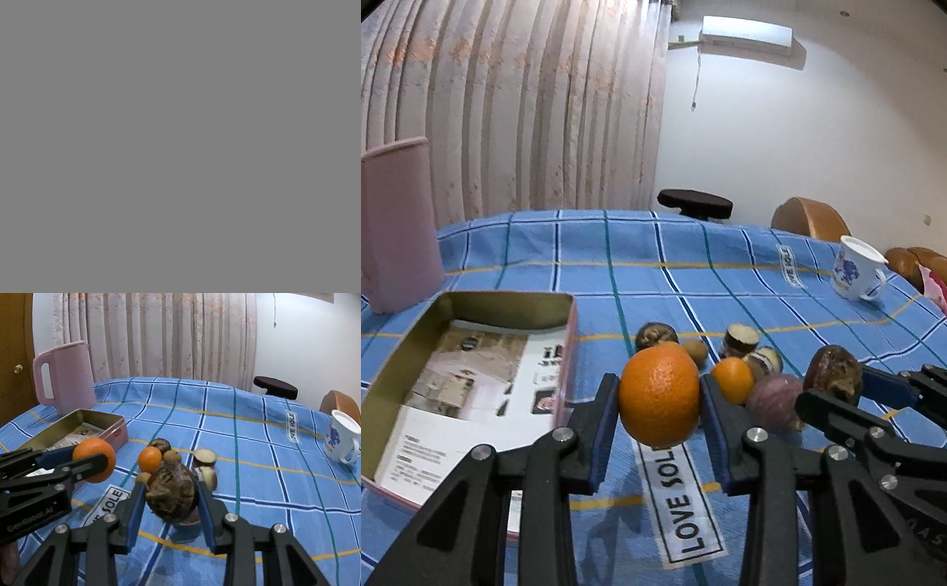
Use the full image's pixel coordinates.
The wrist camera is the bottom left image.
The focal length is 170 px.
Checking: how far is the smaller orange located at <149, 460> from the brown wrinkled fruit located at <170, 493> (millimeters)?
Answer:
about 130 millimeters
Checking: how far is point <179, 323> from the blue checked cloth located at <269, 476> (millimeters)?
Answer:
about 1421 millimeters
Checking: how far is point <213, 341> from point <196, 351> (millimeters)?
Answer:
about 325 millimeters
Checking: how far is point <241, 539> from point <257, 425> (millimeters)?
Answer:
about 345 millimeters
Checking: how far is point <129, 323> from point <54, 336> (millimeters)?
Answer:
about 533 millimeters
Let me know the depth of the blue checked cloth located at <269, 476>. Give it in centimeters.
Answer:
about 22.8 centimeters
